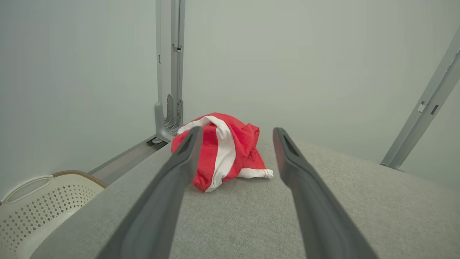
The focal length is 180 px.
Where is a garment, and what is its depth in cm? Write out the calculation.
Pixel: (222, 151)
Edge pixels: (211, 113), (226, 181)
Span in pixels = sqrt((226 - 211)**2 + (181 - 113)**2) = 70 px
True span ~ 11.2 cm
Distance from the camera = focal length * true span / span in pixels = 180 * 11.2 / 70 = 28.8 cm
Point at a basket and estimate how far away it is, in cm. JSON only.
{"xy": [43, 205], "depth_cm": 51.3}
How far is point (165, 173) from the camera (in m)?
0.073
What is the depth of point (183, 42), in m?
0.818
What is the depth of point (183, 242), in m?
0.212
